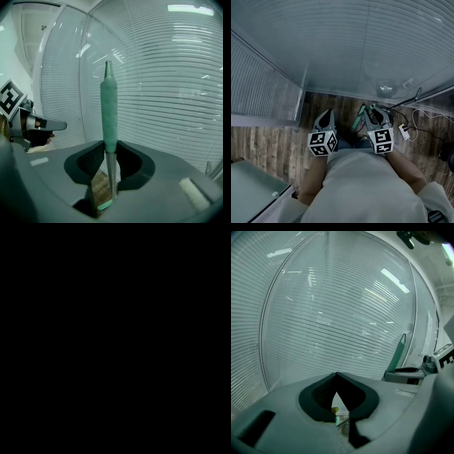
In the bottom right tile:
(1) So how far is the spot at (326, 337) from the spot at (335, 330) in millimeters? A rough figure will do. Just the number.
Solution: 67
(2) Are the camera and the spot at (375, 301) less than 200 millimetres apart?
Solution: No.
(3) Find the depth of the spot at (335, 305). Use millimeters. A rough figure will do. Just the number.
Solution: 358
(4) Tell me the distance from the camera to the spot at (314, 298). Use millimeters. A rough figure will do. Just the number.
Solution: 321
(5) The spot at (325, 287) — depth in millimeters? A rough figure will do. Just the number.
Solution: 319
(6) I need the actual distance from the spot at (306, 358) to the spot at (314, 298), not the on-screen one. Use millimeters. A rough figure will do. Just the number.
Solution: 388
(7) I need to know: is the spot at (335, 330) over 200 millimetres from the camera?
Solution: Yes.
